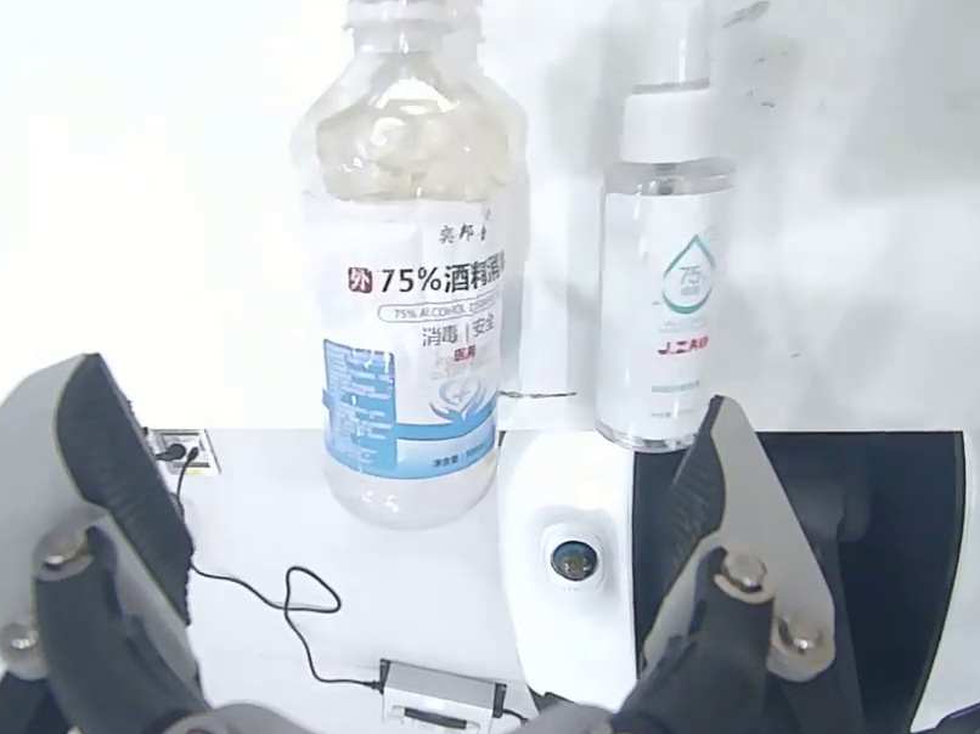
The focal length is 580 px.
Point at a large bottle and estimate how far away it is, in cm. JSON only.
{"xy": [416, 312], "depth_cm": 16.8}
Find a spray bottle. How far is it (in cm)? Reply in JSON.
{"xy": [663, 297], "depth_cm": 17.5}
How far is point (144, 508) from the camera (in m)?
0.103
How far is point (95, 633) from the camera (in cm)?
7.2
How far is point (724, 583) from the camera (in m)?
0.082
